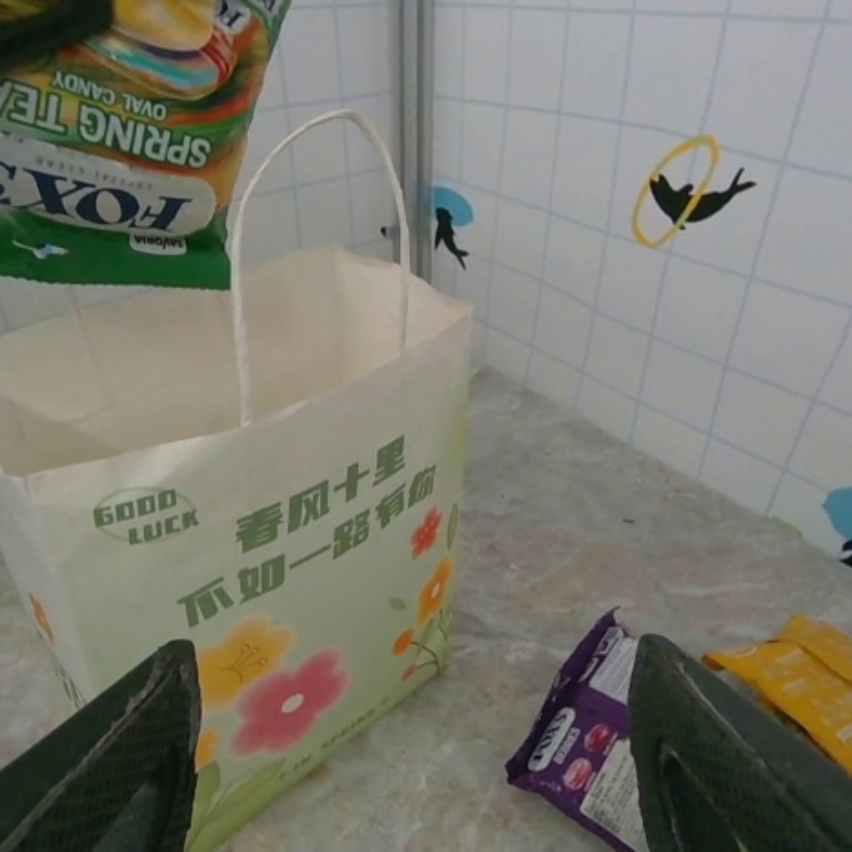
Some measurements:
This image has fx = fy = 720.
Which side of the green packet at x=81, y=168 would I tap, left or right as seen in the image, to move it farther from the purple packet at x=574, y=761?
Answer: right
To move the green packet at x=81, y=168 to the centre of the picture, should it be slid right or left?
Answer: right
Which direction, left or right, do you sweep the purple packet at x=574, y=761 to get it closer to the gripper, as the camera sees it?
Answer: left
